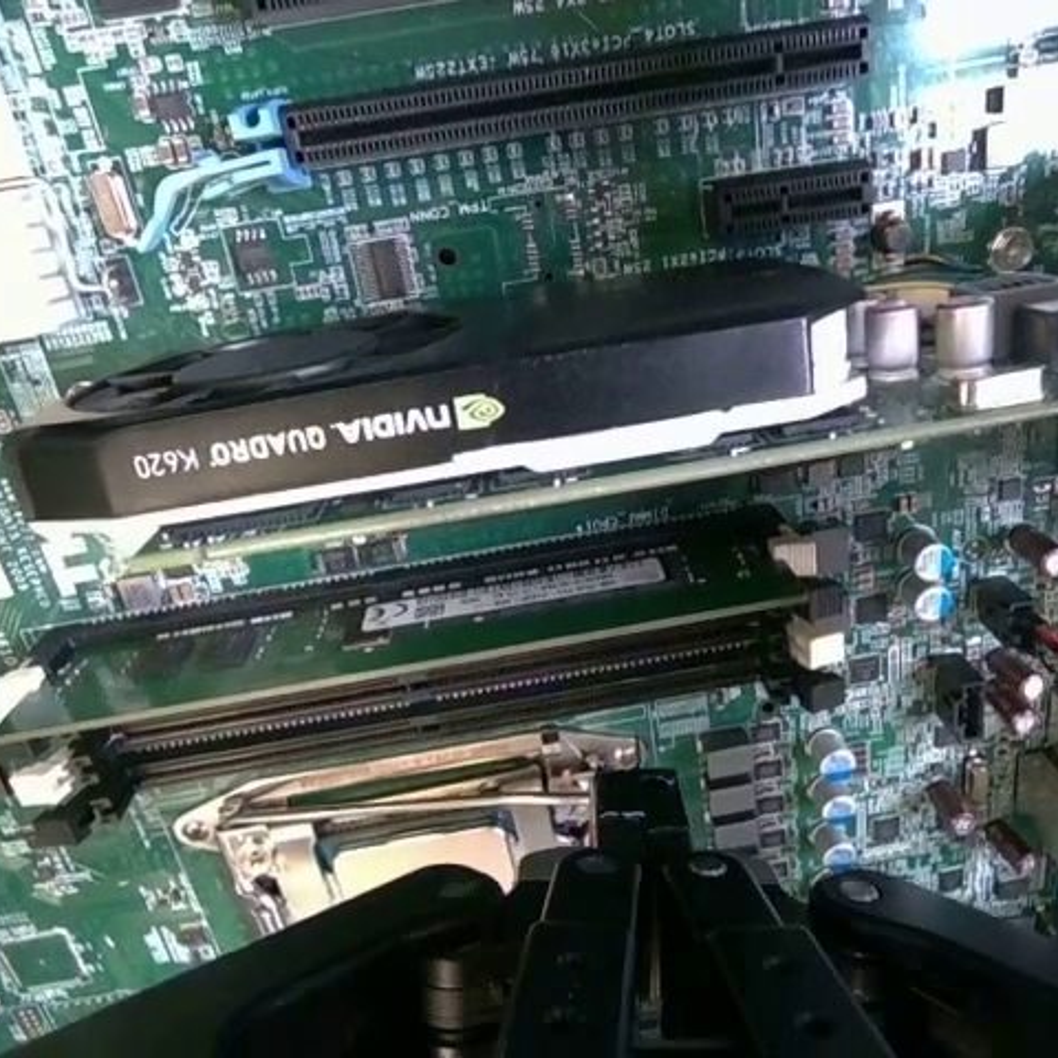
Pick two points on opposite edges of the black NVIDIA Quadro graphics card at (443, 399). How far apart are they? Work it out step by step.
Real size ≈ 8.5 cm
Edge pixels: (15, 481), (845, 323)
Size in the image = sqrt((845 - 15)^2 + (481 - 323)^2) = 845 px
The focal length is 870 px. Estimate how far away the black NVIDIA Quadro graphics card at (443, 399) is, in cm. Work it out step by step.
Depth = focal length * real size / size in the image = 870 * 8.5 / 845 = 8.8 cm
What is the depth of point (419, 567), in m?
0.165
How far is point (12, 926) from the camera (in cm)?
19.2
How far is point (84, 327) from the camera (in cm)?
14.4
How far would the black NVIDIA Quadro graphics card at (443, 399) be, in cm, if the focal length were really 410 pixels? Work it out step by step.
Depth = focal length * real size / size in the image = 410 * 8.5 / 845 = 4.1 cm
